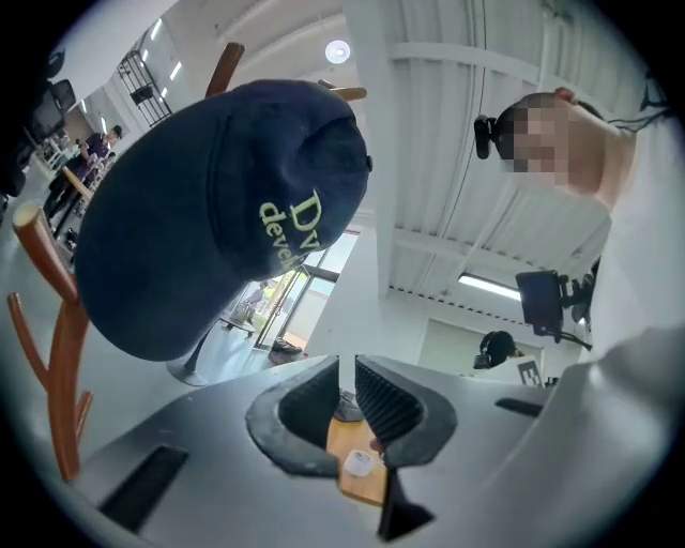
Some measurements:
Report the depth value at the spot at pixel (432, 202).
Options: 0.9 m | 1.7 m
1.7 m
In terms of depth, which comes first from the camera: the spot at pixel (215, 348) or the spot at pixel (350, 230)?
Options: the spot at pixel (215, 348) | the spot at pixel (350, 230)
the spot at pixel (215, 348)
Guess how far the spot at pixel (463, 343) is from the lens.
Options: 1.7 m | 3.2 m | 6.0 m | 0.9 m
3.2 m
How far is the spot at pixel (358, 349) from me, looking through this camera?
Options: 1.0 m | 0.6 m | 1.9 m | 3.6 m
3.6 m
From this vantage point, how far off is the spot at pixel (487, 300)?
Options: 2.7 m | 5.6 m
2.7 m
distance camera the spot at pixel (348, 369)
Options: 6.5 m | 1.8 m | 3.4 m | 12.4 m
3.4 m
